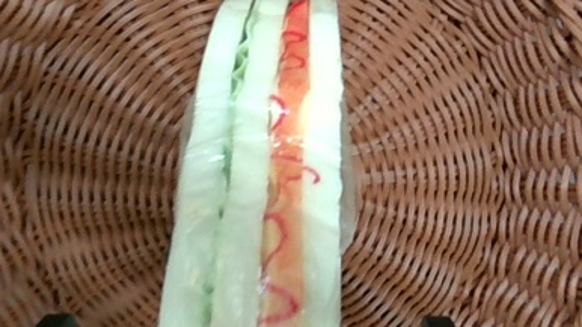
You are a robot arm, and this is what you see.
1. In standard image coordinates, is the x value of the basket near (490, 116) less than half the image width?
No.
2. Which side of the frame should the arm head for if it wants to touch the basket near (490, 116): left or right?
Right.
